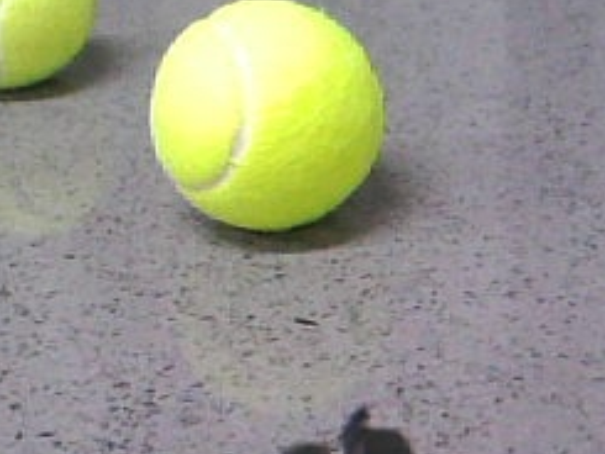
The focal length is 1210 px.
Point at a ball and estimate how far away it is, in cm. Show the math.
Pixel: (267, 102)
Opposite edges: (171, 178), (364, 49)
Size in pixels = √((364 − 171)² + (178 − 49)²) = 232 px
Physical size ≈ 6.5 cm
Depth = focal length × physical size / size in pixels = 1210 × 6.5 / 232 = 33.9 cm
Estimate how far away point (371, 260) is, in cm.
33.8
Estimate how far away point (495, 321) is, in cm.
30.7
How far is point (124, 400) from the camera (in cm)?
28.3
